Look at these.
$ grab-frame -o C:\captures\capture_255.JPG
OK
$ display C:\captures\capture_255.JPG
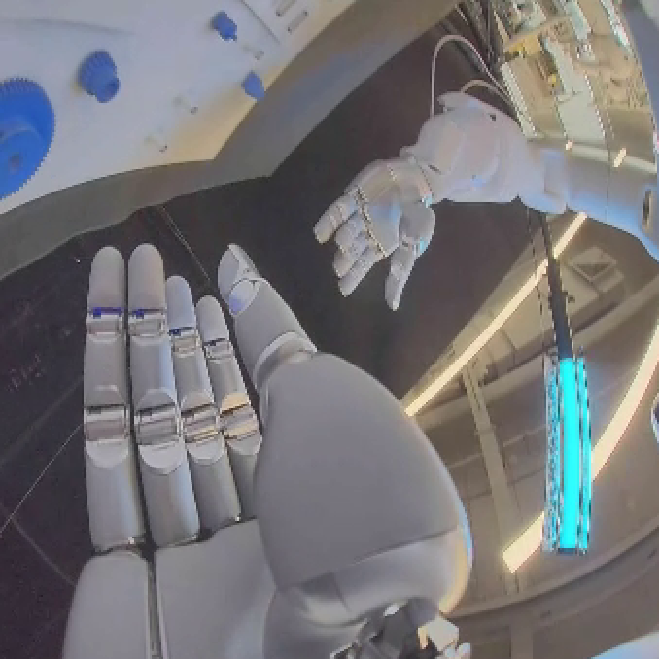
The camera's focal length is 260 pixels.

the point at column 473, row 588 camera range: 1.8 m
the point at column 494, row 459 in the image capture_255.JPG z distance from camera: 2.1 m
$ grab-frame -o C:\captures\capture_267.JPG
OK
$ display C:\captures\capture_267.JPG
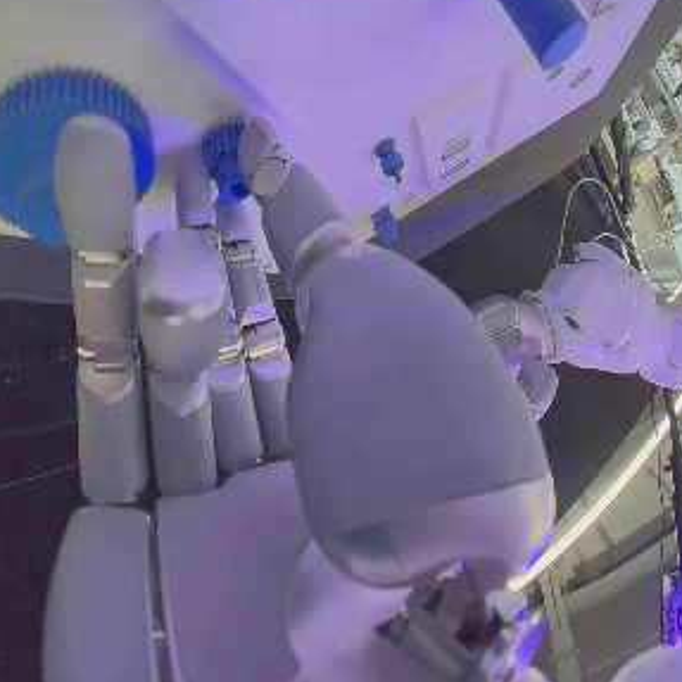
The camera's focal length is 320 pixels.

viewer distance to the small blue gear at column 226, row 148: 0.1 m
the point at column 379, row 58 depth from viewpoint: 0.1 m
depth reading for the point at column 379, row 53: 0.1 m
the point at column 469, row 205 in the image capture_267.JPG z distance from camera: 0.4 m
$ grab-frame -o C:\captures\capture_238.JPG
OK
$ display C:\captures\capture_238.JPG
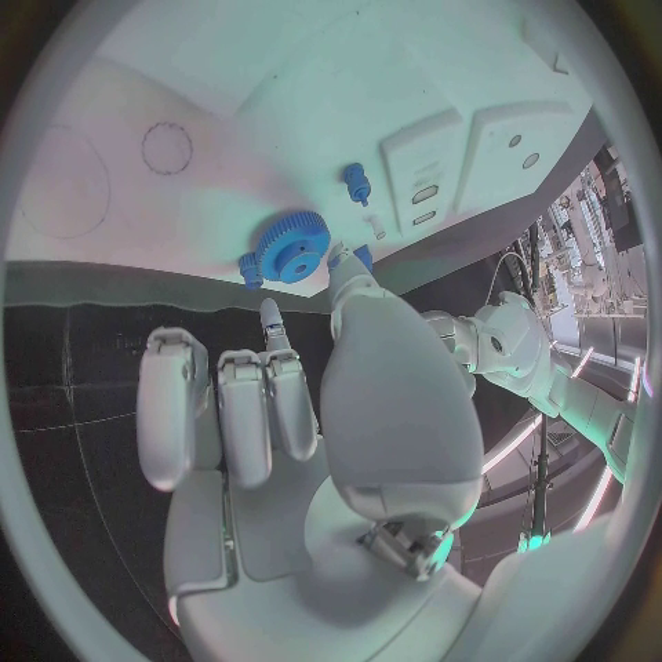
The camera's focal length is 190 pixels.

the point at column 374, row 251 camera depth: 0.2 m
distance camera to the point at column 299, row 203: 0.1 m
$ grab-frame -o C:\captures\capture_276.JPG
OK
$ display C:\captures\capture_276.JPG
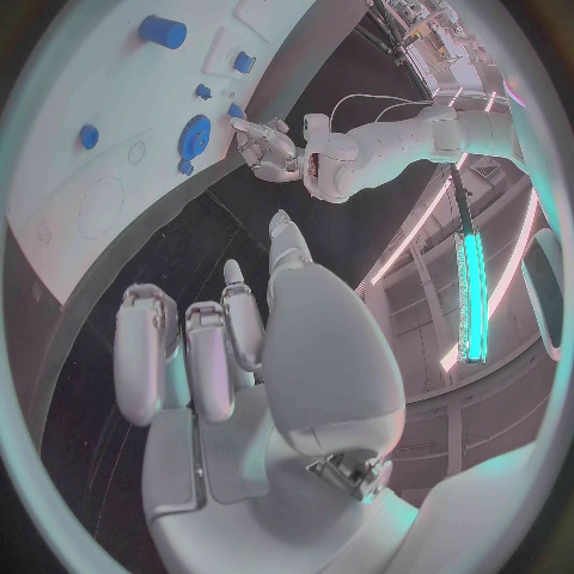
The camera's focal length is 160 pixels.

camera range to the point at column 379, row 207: 1.0 m
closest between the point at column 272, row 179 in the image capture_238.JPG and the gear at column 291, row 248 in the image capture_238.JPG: The point at column 272, row 179 in the image capture_238.JPG
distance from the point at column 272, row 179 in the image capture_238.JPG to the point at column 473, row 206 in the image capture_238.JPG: 0.2 m
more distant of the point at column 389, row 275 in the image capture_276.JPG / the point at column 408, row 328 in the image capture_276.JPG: The point at column 389, row 275 in the image capture_276.JPG
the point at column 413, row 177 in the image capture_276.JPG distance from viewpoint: 0.9 m
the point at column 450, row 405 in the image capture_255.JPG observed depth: 3.0 m
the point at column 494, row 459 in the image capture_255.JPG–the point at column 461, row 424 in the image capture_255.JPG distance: 0.7 m
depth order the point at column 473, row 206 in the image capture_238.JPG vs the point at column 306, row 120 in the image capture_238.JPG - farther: The point at column 473, row 206 in the image capture_238.JPG
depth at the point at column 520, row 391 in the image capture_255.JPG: 2.6 m
